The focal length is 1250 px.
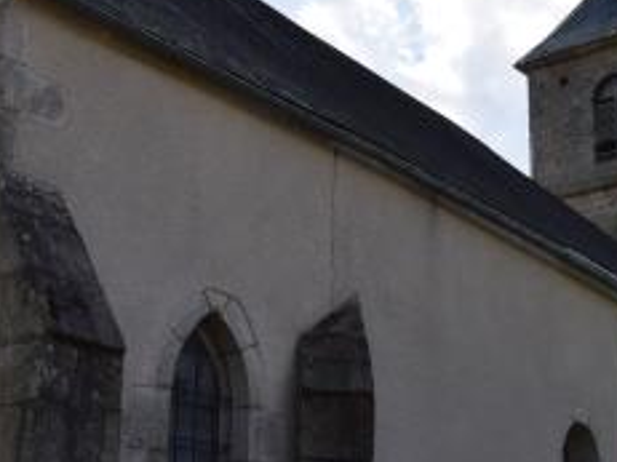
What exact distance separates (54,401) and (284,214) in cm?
337

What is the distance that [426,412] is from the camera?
37.3 feet

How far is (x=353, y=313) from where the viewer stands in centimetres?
1032

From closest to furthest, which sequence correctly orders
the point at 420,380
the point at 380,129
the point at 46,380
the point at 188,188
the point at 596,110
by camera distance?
the point at 46,380, the point at 188,188, the point at 420,380, the point at 380,129, the point at 596,110

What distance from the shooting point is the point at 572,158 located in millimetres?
24671

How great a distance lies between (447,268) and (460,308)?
43 centimetres

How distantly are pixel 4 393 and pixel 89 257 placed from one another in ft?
4.03

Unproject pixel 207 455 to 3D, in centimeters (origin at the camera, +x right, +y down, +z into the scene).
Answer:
(-76, 168, 932)

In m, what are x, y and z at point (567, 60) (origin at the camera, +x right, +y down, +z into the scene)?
(5.23, -3.44, 25.35)

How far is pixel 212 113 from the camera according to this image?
9.77 meters

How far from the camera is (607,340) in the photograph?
48.3 ft

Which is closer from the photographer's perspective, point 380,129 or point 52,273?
point 52,273

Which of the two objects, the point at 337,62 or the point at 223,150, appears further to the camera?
the point at 337,62

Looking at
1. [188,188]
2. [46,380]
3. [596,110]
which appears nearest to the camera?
[46,380]

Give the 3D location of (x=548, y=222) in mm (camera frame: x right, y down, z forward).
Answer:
(3299, -106, 17144)

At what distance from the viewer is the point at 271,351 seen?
9748 mm

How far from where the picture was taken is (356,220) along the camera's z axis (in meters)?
11.0

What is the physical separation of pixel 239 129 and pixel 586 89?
16.2m

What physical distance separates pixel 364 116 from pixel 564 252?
2.65 meters

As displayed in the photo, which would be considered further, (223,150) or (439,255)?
(439,255)

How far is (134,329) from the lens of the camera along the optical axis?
867 cm

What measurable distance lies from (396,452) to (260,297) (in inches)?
84.9

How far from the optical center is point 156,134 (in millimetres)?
9244
